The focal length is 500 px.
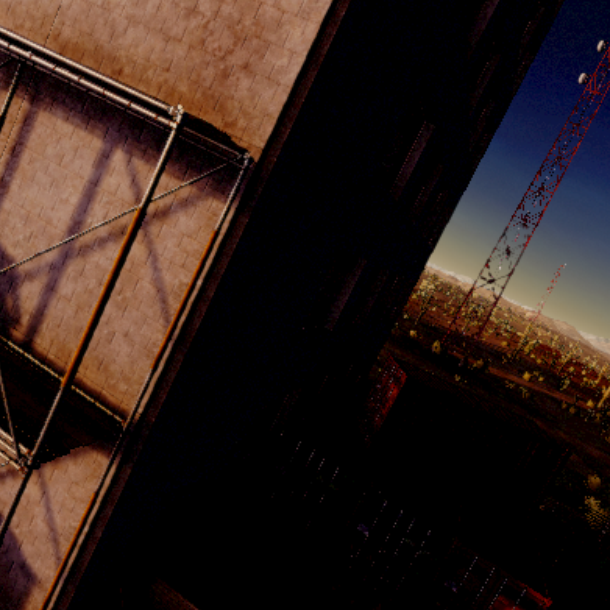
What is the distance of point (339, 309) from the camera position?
46.0ft

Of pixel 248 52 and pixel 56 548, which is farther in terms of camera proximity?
pixel 56 548

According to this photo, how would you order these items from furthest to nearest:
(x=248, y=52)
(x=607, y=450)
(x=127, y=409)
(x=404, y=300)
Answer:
(x=607, y=450) → (x=404, y=300) → (x=127, y=409) → (x=248, y=52)

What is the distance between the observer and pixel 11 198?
25.9ft

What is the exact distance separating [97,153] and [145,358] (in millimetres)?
3037

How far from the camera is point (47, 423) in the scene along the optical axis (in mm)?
5395

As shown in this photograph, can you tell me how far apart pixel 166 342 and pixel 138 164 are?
2.56 meters

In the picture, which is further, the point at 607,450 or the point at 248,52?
the point at 607,450

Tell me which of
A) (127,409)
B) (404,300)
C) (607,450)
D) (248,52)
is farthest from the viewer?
(607,450)

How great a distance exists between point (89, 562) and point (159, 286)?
4.32 meters

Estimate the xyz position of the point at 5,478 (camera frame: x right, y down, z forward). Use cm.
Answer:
(-458, 267, 790)

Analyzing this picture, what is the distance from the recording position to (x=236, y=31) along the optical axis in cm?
665

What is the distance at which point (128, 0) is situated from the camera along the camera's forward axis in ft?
23.6

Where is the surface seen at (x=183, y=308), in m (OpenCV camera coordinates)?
(-1.57, 0.05, 6.61)

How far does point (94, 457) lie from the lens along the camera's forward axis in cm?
736

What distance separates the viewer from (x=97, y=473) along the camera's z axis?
7.34 meters

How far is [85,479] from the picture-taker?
24.3ft

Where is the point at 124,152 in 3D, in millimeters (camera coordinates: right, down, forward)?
(-2541, -2160, 7217)

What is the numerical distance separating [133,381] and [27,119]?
14.2ft

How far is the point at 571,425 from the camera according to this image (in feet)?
240

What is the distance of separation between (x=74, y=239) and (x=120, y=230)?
0.82 meters

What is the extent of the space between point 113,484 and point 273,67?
6.21 m

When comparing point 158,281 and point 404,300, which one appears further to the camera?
point 404,300
